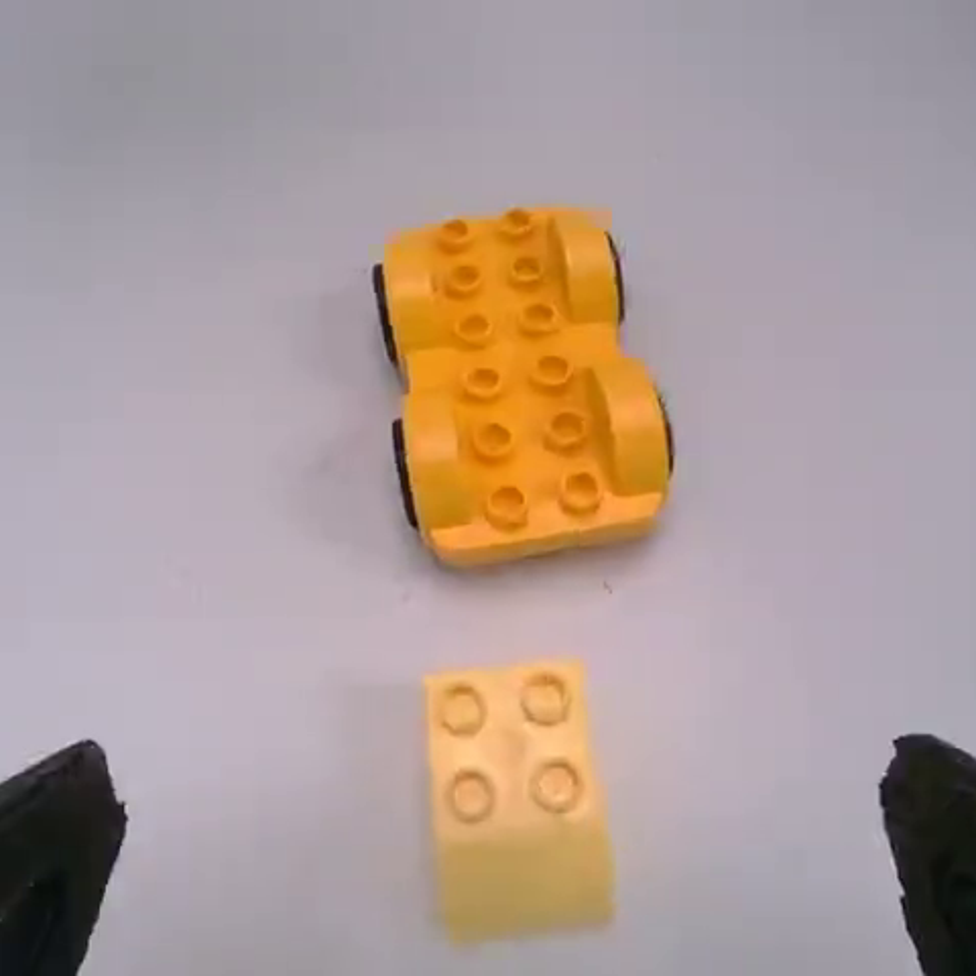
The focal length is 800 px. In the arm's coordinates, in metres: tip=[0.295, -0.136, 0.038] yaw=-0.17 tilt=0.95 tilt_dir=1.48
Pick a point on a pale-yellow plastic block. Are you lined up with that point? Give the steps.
Pale-yellow plastic block: at (521, 816)
Going straight down, the gripper lands at: (539, 829)
Offset right in the picture ~ -0.003 m
Offset up in the picture ~ 0.002 m
Picture right, in the arm's axes = (cos(yaw), sin(yaw)) = (cos(-0.17), sin(-0.17)) = (0.986, -0.169)
Picture up, in the arm's axes = (-sin(yaw), cos(yaw)) = (0.169, 0.986)
Move = offset right * picture right + offset up * picture up = -0.003 * (0.986, -0.169) + 0.002 * (0.169, 0.986) = (-0.003, 0.002) m
New position = tip + move = (0.295, -0.136) + (-0.003, 0.002) = (0.292, -0.134) m
Distance to move = sqrt((-0.003)**2 + 0.002**2) = 0.004 m
Lined up (within 0.02 m)? 0.004 < 0.02, so yes
